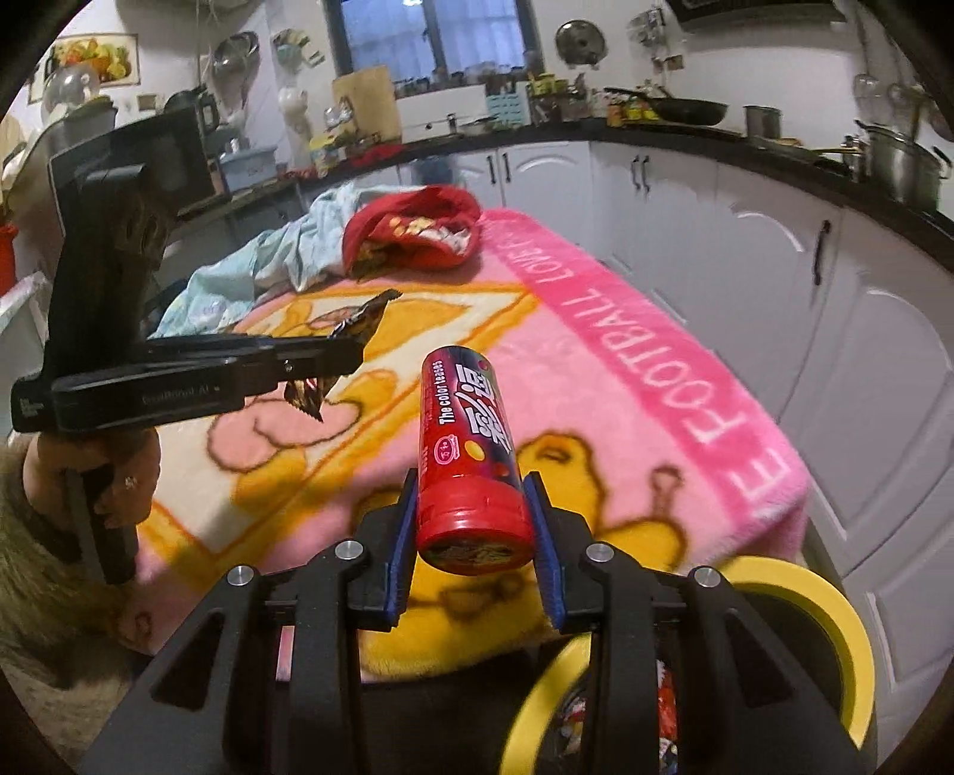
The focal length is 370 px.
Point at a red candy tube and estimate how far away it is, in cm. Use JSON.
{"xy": [475, 528], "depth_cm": 8.5}
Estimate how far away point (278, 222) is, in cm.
102.9
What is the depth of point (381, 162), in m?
1.250
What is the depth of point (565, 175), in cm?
133.2
